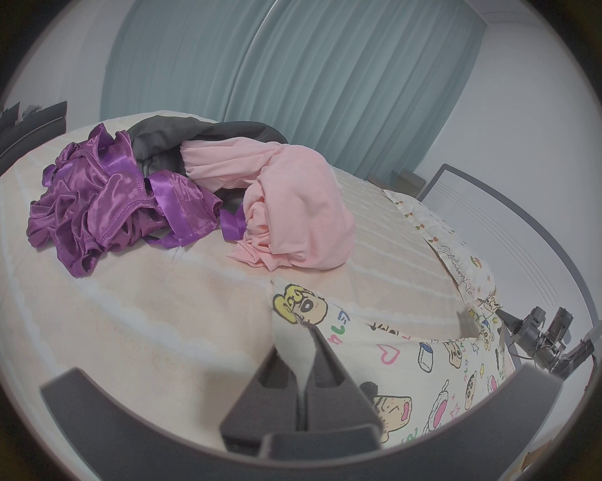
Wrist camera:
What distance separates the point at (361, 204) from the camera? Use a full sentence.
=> As far as I can tell, the point at (361, 204) is 52.8 cm from the camera.
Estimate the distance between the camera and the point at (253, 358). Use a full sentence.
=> Looking through the camera, the point at (253, 358) is about 10.2 cm away.
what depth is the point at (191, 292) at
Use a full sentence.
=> The distance between the lens and the point at (191, 292) is 11.8 cm.
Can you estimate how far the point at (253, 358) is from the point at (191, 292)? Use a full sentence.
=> The direct distance between the point at (191, 292) and the point at (253, 358) works out to 7.4 cm.
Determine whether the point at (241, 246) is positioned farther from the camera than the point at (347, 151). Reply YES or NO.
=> NO.
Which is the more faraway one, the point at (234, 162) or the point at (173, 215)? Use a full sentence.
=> For the point at (234, 162) versus the point at (173, 215), the deeper object is the point at (234, 162).
